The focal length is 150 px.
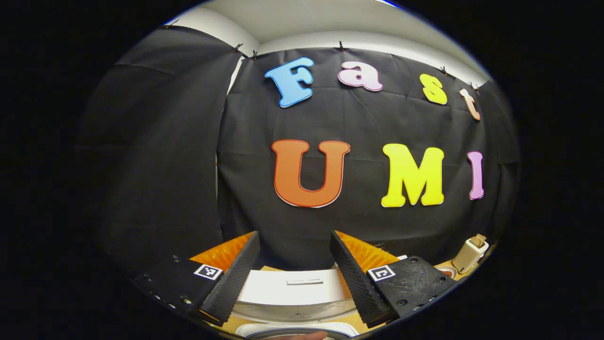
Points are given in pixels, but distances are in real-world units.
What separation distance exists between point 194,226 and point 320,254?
546mm

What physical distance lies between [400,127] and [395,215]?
1.428 feet

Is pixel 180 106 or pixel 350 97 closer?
pixel 180 106

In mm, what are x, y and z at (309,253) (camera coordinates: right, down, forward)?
(36, 392, 553)

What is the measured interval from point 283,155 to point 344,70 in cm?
58.5

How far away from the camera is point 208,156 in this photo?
552mm

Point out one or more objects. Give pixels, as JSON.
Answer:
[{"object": "cooker lid", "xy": [292, 285]}]

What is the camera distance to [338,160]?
561mm

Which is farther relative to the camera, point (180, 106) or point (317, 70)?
point (317, 70)

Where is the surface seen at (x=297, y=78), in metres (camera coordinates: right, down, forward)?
(-0.018, -0.519, 0.611)

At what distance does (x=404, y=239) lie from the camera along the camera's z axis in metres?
0.497

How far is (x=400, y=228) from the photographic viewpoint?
0.510m

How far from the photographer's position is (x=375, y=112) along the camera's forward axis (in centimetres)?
55.6

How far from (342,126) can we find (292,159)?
0.844 feet

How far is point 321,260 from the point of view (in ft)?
1.781

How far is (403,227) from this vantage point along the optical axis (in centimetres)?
50.9

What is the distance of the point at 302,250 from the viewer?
0.558 metres
